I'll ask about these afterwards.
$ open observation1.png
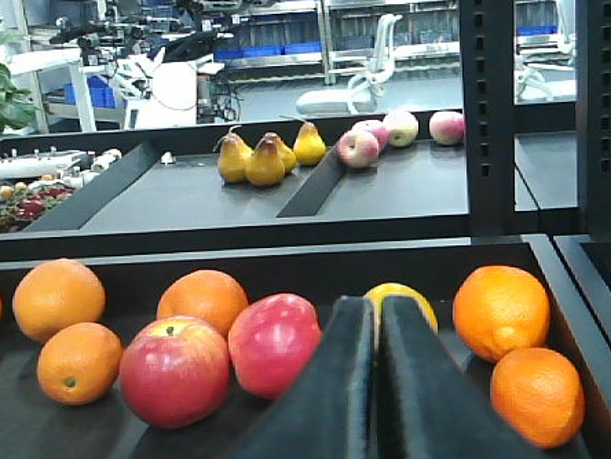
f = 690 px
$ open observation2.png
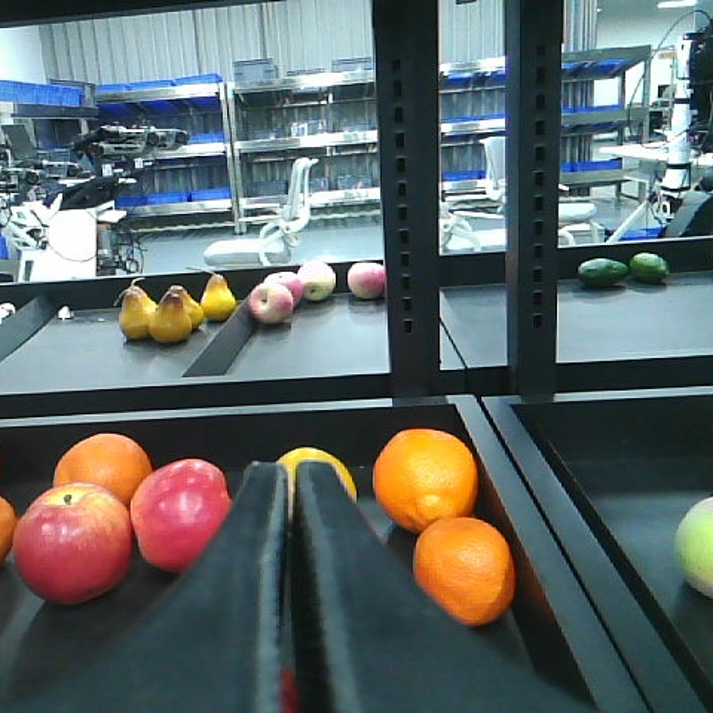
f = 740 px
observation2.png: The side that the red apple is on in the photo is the left.
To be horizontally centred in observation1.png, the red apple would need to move right.
